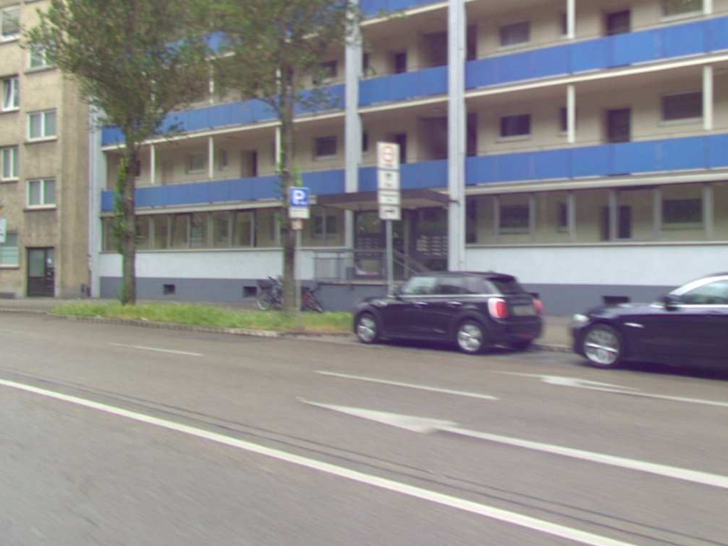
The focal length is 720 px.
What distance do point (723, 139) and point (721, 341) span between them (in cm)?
810

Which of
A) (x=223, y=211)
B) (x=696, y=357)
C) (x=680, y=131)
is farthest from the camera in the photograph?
(x=223, y=211)

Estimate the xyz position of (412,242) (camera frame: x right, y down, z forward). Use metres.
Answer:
(1.43, -0.85, 20.71)

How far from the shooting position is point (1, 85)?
32.3 meters

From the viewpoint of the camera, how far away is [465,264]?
1969 centimetres

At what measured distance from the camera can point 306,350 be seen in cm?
1330

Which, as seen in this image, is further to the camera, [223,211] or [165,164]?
[165,164]

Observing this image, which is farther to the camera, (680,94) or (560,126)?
(560,126)

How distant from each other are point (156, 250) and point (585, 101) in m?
19.1

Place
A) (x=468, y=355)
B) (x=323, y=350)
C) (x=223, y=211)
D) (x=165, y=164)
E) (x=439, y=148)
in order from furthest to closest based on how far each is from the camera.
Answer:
1. (x=165, y=164)
2. (x=223, y=211)
3. (x=439, y=148)
4. (x=323, y=350)
5. (x=468, y=355)

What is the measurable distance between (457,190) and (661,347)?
10.8 m

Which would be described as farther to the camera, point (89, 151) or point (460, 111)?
point (89, 151)

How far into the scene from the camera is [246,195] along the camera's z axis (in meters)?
25.5

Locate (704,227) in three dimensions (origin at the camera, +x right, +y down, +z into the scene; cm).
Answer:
(848, -109, 1689)

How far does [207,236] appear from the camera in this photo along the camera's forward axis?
28802 mm

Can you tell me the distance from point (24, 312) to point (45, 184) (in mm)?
6784

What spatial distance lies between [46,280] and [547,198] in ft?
69.1

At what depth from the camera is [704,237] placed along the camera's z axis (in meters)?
16.8

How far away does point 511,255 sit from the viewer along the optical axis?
18808 millimetres

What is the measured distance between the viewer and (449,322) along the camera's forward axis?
12499mm

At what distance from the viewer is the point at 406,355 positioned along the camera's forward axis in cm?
1241

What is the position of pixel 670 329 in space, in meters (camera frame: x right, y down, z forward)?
(4.23, 0.77, 9.46)

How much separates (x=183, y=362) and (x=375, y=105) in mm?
12426
